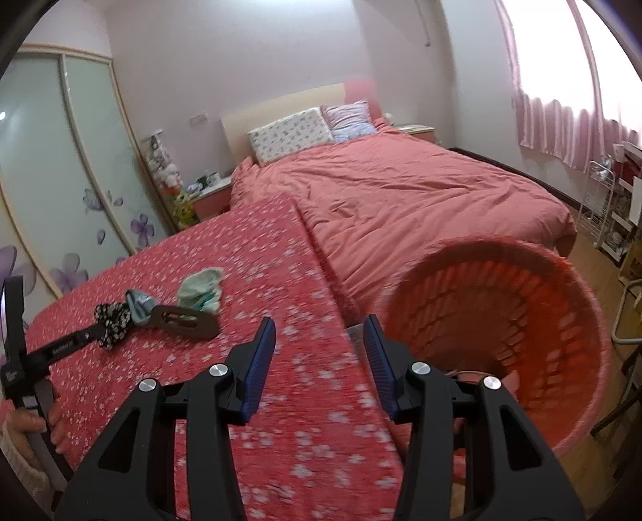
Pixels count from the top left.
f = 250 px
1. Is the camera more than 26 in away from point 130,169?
yes
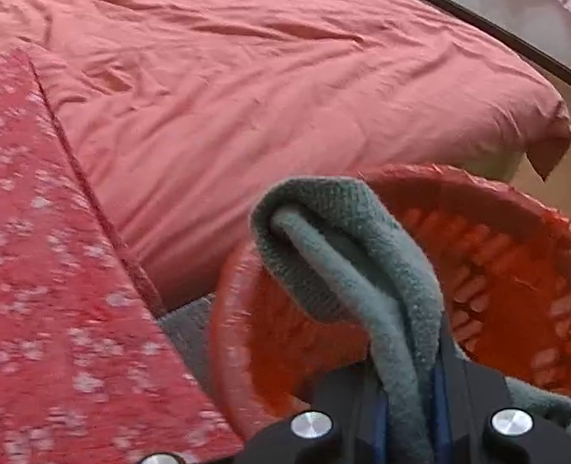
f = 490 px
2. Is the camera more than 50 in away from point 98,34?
no
